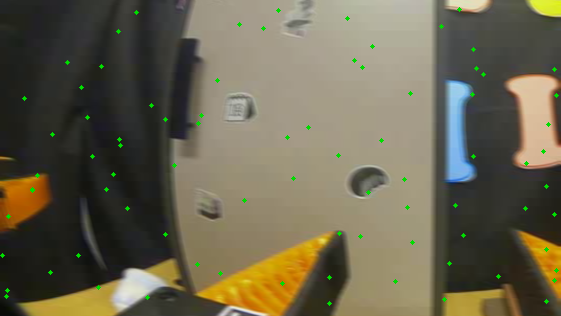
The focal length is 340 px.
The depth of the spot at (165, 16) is 101.9 cm.
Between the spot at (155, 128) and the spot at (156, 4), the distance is 47.0 cm.
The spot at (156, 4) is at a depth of 102.9 cm.
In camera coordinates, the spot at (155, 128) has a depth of 102.5 cm.
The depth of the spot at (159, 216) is 101.8 cm.
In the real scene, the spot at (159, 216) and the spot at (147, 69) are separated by 50.8 cm, point to point.
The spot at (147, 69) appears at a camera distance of 103.6 cm.
